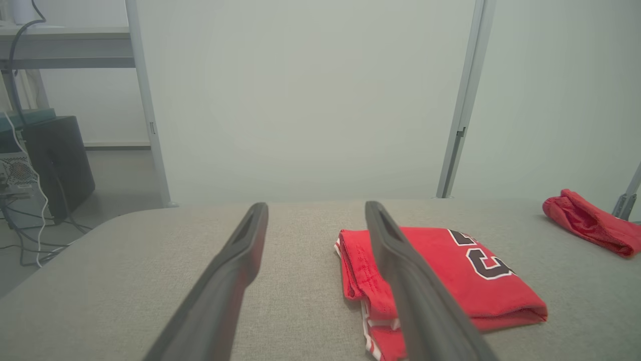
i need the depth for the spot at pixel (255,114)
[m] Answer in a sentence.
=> Looking through the camera, the spot at pixel (255,114) is about 0.747 m away.
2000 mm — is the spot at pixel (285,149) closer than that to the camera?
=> Yes.
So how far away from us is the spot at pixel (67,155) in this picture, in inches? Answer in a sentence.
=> The spot at pixel (67,155) is at a depth of 49.3 in.
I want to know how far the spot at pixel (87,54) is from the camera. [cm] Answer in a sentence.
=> Along the camera's viewing axis, the spot at pixel (87,54) is 69.7 cm out.
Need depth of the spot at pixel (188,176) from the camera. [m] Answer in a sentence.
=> Seen from the camera, the spot at pixel (188,176) lies at a depth of 0.794 m.
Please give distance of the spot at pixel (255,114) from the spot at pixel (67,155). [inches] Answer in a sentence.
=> distance from the spot at pixel (255,114) to the spot at pixel (67,155) is roughly 49.6 in
